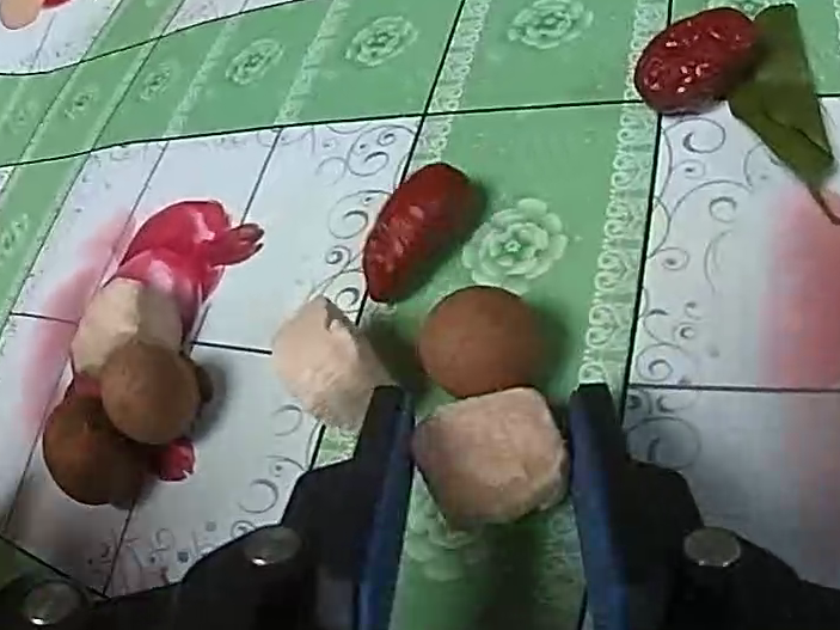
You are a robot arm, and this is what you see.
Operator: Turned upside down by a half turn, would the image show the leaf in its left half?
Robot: yes
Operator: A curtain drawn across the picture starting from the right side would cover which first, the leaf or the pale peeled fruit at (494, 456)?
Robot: the leaf
